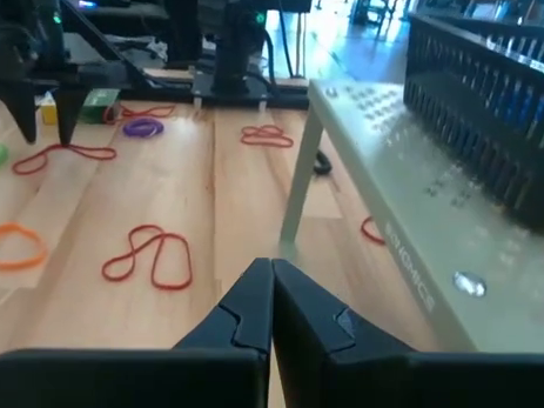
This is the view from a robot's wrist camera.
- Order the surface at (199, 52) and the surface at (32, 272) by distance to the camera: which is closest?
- I'd say the surface at (32, 272).
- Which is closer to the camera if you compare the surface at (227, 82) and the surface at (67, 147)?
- It's the surface at (67, 147).
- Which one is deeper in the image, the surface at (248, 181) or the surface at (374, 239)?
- The farther one is the surface at (248, 181).
